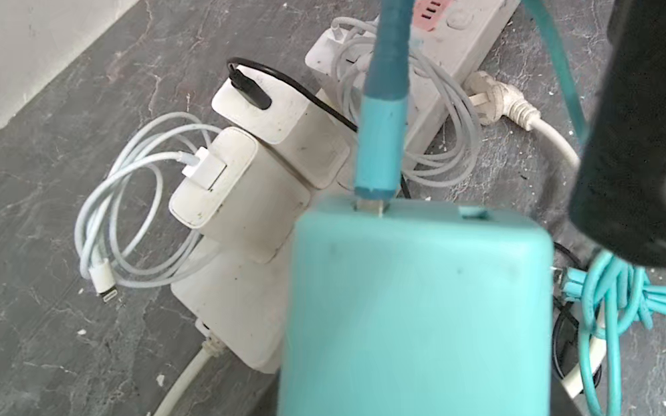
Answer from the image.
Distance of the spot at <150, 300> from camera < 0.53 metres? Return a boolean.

True

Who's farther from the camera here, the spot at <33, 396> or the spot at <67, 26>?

The spot at <67, 26>

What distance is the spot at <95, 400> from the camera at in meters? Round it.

0.31 metres

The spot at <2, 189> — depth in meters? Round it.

0.41 metres

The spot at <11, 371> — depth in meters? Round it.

0.34 metres

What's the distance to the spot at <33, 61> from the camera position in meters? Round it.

0.47 metres

